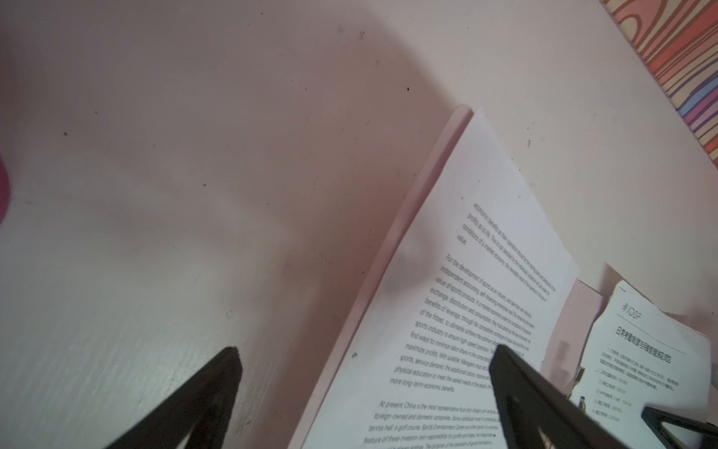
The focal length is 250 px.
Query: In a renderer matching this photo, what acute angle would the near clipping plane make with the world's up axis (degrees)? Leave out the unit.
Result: 69
